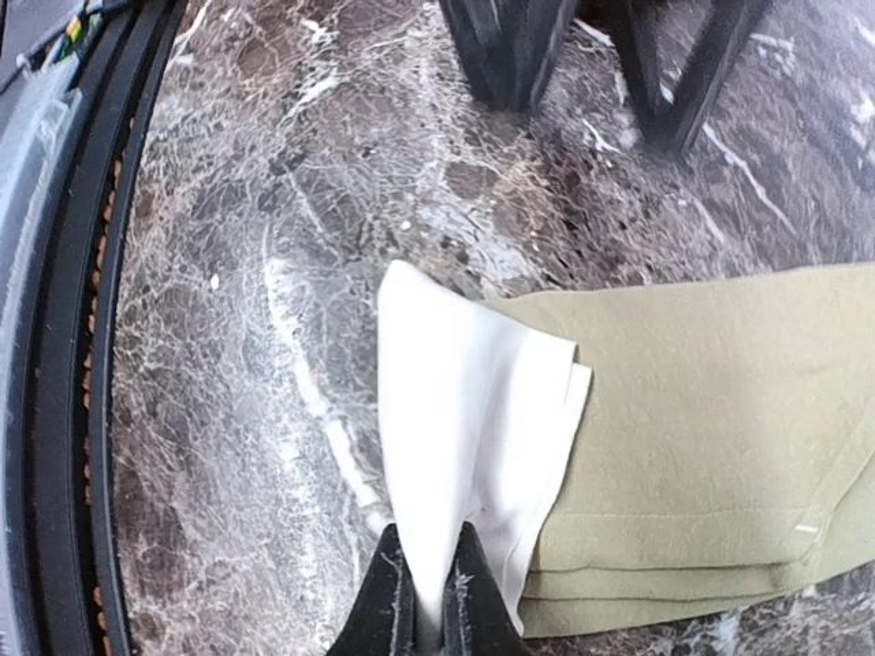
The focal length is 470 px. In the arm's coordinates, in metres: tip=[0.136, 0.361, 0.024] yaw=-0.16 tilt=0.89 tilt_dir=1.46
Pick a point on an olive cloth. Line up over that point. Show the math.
Olive cloth: at (718, 492)
Spot straight below the gripper: (429, 562)
Gap right in the image ~ 0.076 m
Gap up in the image ~ 0.011 m
Image right, in the arm's axes = (cos(yaw), sin(yaw)) = (cos(-0.16), sin(-0.16)) = (0.987, -0.159)
Image up, in the arm's axes = (-sin(yaw), cos(yaw)) = (0.159, 0.987)
Move = gap right * image right + gap up * image up = 0.076 * (0.987, -0.159) + 0.011 * (0.159, 0.987) = (0.077, -0.001) m
Target = tip + move = (0.136, 0.361) + (0.077, -0.001) = (0.213, 0.360) m
Distance to move = sqrt(0.077**2 + (-0.001)**2) = 0.077 m
Lined up already (within 0.02 m)? 0.077 >= 0.02, so no
